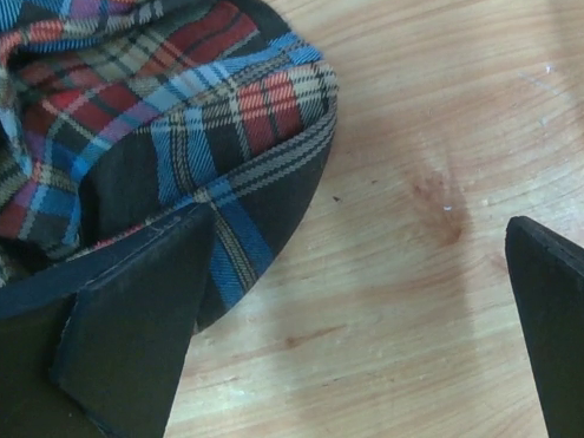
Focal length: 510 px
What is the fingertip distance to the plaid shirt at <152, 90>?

2.8 inches

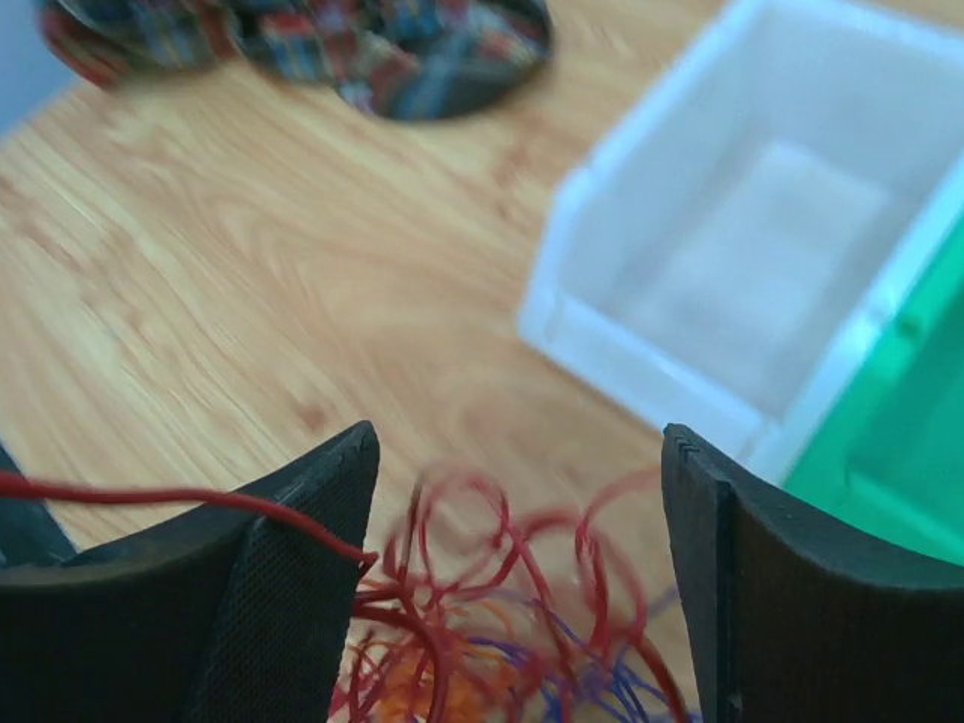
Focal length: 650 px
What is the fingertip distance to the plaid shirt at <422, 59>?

11.8 inches

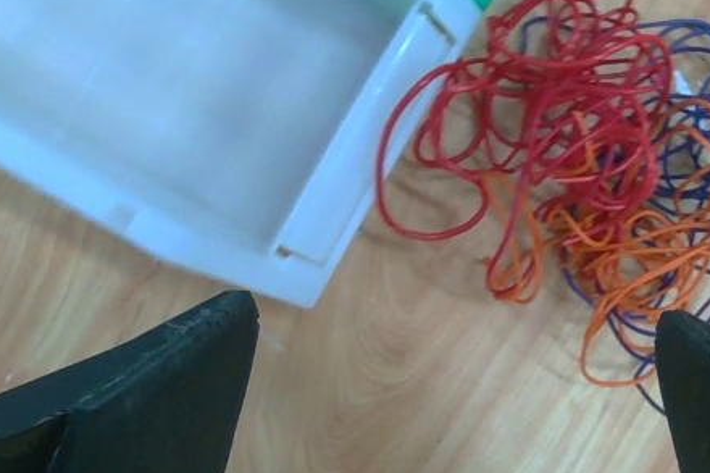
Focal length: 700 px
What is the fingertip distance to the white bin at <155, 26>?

7.2 inches

